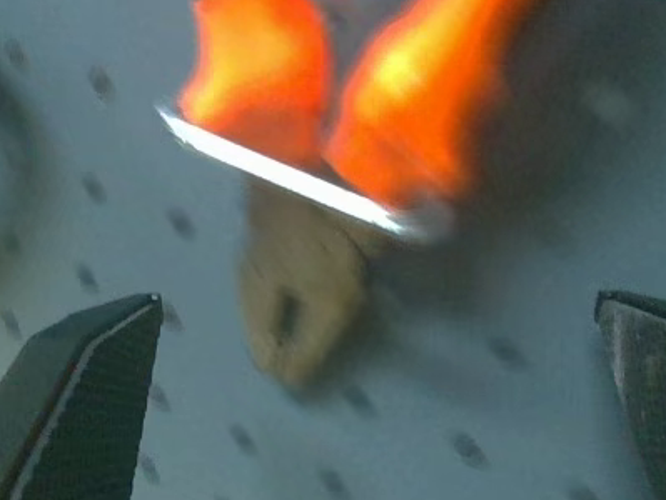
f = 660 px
The estimated depth of the point at (468,460) from the camera is 12.8 centimeters.
The picture puts the point at (116,217) at a depth of 14.4 centimeters.
In camera coordinates, the point at (324,410) has a depth of 13.9 centimeters.
The range from the camera to the point at (536,219) is 11.0 centimeters.
Of the point at (99,364) and the point at (484,392), nearest the camera position is the point at (99,364).
